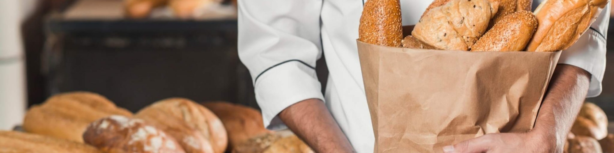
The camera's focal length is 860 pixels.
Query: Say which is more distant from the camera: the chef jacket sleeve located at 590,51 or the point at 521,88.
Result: the chef jacket sleeve located at 590,51
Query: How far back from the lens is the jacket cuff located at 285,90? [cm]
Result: about 146.1 centimetres
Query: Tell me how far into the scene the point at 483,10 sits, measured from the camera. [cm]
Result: about 116.6 centimetres
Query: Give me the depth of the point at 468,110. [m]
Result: about 1.160 metres
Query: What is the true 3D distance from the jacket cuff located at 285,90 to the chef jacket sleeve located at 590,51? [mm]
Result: about 510 millimetres
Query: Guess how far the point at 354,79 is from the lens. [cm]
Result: about 149.1 centimetres
